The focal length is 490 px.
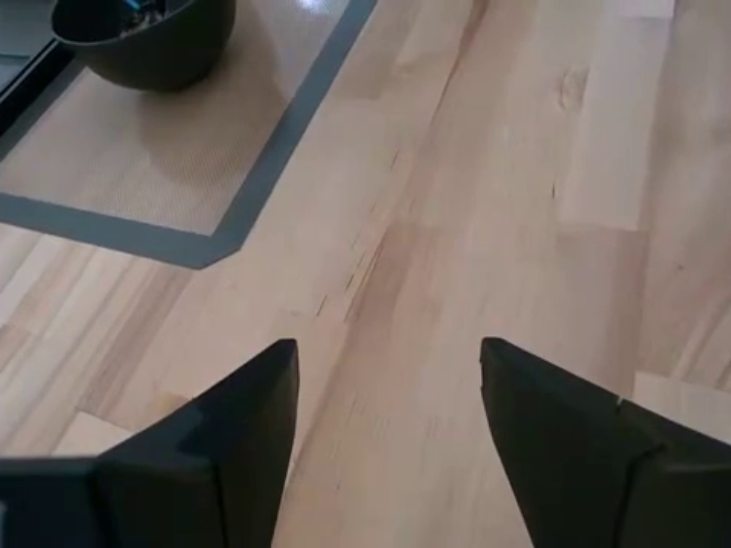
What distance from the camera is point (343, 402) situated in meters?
0.252

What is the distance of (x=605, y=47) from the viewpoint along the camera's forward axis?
363 mm

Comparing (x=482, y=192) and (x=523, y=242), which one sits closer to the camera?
(x=523, y=242)

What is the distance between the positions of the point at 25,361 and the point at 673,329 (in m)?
0.371

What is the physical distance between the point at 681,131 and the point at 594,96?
0.059m

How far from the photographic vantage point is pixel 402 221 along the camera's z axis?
1.009ft

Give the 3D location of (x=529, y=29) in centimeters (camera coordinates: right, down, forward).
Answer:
(12.7, -19.1, 38.8)

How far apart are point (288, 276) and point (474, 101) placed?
184mm

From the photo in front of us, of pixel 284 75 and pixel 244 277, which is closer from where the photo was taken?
pixel 244 277

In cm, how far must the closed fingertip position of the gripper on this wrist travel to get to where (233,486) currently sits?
5.2

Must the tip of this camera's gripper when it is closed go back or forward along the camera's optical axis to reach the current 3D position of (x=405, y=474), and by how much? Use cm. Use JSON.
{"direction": "forward", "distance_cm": 11.9}

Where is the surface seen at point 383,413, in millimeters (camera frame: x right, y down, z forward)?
(8, 70, 246)

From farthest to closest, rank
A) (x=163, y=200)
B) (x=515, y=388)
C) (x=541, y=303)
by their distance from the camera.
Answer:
1. (x=163, y=200)
2. (x=541, y=303)
3. (x=515, y=388)

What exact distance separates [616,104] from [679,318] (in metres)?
0.160

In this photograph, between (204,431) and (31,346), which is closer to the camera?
(204,431)

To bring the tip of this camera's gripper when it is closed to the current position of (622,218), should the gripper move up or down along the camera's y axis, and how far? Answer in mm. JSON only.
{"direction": "up", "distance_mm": 52}

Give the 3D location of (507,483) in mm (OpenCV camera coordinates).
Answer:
(63, 93, 220)

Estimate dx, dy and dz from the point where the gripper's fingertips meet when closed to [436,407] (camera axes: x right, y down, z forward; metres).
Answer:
(0.028, 0.045, 0.134)

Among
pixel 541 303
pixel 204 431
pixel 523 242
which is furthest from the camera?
pixel 523 242

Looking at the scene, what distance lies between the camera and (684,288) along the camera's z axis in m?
0.255

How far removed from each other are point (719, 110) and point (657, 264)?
12.9 centimetres

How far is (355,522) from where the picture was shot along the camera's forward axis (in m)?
0.221

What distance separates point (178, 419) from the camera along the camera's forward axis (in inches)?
2.65

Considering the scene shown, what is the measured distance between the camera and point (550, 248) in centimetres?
28.1

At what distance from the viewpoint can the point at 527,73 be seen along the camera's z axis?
0.361 meters

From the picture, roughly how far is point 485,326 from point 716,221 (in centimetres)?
14.1

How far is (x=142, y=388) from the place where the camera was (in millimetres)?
276
